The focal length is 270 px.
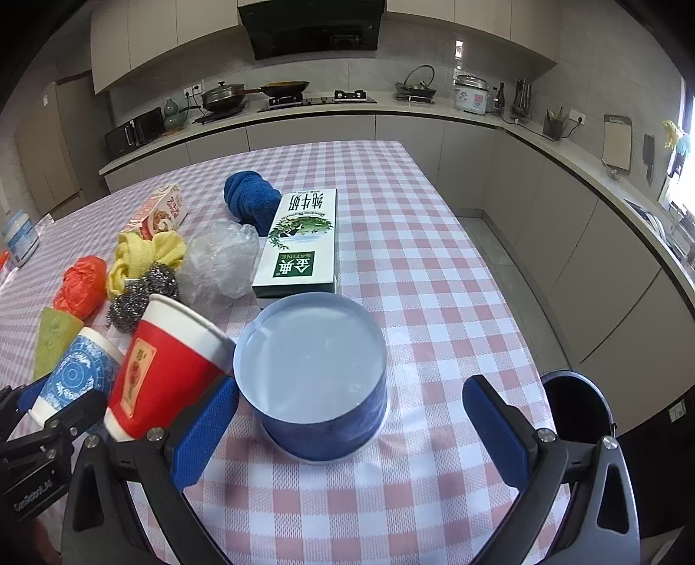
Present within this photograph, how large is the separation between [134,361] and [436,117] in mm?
1773

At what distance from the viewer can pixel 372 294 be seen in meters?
0.201

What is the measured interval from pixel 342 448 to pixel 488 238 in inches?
76.03

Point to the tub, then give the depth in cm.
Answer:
(313,378), 10.5 cm

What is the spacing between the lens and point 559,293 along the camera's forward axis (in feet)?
3.594

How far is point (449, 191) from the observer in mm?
1694

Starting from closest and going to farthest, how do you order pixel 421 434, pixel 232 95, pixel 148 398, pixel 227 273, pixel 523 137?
pixel 148 398 → pixel 421 434 → pixel 227 273 → pixel 523 137 → pixel 232 95

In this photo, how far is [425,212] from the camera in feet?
0.930

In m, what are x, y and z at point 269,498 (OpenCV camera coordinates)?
(-0.042, 0.105, 0.108)

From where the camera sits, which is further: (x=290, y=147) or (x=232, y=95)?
(x=232, y=95)

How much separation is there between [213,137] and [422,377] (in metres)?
1.768

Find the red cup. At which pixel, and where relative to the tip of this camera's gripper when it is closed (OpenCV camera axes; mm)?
(170, 370), offset (-85, -4, -29)

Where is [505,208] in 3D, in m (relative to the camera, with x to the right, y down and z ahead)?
(1.046, -0.613, 1.486)

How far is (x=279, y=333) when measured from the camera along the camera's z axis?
0.120 m

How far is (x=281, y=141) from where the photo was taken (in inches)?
53.73

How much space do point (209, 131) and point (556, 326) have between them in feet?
7.697

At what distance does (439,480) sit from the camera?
11.3 cm

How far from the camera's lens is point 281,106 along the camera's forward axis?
1300mm

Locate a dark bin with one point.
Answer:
(578, 409)

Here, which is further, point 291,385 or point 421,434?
point 421,434
